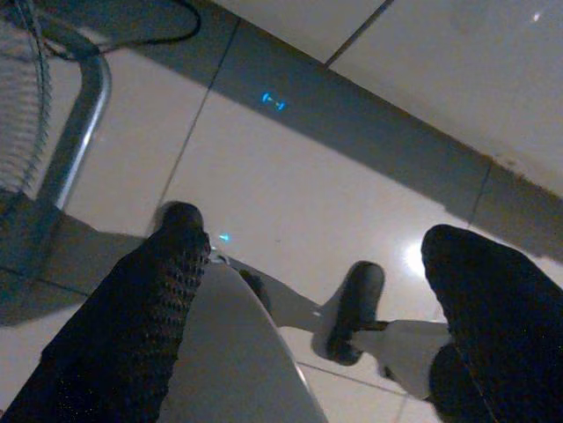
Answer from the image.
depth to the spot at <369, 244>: 0.666 m
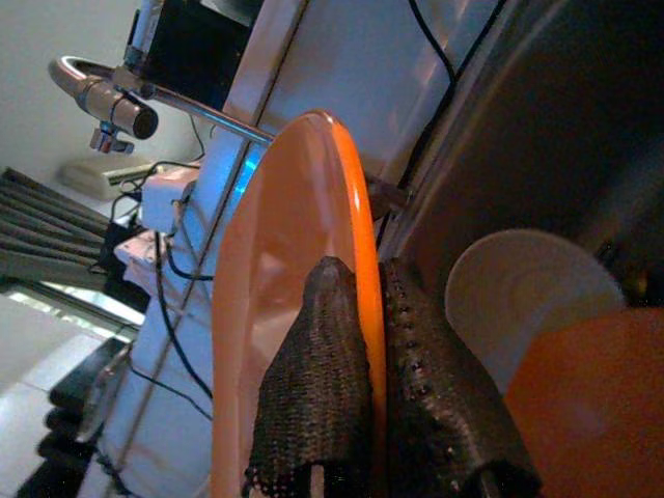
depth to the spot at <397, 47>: 0.469 m
